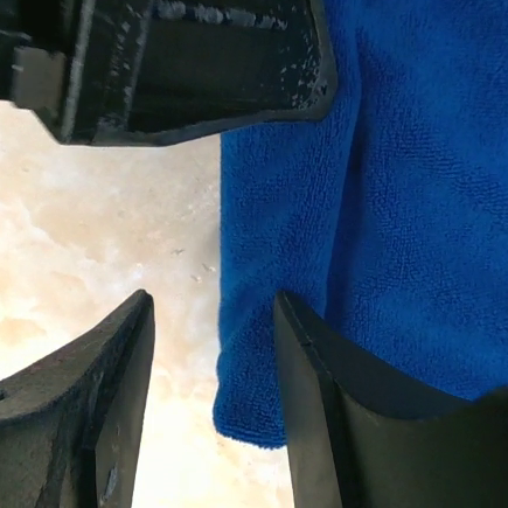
1. Does the dark blue towel at (485, 218) appear on the right-hand side relative to the gripper?
Yes
2. Along the approach vector, what's the offset from the TCP to the dark blue towel at (485, 218), in meters?
0.021 m
